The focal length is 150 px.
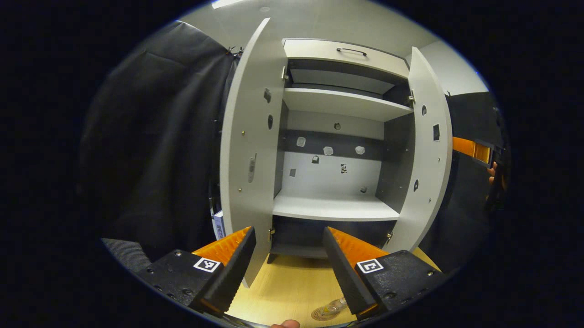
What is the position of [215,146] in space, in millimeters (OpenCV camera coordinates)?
(-417, -123, 714)

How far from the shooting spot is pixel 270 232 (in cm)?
42.0

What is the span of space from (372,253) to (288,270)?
1.800ft

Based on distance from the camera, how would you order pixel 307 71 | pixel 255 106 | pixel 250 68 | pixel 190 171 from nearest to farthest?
pixel 250 68 < pixel 255 106 < pixel 307 71 < pixel 190 171

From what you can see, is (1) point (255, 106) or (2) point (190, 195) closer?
(1) point (255, 106)

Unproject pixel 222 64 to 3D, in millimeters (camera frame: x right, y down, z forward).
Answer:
(-427, -716, 613)

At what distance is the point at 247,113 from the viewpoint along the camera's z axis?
7.94 inches

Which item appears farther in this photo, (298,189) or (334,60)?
(298,189)

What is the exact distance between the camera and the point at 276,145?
0.403 meters

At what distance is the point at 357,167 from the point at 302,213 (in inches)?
15.19

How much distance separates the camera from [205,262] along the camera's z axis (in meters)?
0.060

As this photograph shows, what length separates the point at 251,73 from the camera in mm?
179

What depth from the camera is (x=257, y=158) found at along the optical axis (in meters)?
0.275

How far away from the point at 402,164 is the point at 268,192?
1.587 feet

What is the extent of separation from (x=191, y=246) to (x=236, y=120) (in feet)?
2.646

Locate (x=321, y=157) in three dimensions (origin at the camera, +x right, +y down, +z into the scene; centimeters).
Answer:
(13.9, -4.6, 66.5)

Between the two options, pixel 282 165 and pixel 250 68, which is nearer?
pixel 250 68

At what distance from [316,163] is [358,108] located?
34.0 centimetres

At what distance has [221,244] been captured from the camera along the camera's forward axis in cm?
9.3

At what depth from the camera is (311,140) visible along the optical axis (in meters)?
0.661

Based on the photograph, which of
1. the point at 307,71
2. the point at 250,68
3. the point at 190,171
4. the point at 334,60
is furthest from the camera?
the point at 190,171

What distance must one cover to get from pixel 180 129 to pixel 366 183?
2.954ft

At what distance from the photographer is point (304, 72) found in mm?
501
